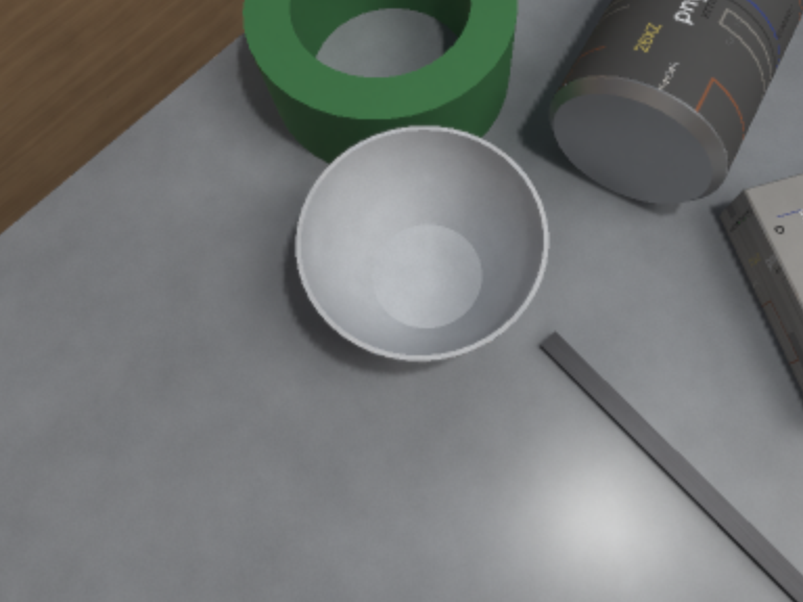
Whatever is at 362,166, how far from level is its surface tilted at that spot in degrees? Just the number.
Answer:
75
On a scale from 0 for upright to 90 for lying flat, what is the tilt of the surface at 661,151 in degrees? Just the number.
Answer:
0
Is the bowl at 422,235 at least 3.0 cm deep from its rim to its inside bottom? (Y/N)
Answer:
Y
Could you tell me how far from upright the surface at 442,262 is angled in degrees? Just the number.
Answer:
90
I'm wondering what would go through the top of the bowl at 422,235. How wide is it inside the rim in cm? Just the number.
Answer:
8.7
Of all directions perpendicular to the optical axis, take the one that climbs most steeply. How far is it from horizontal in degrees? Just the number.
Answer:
17
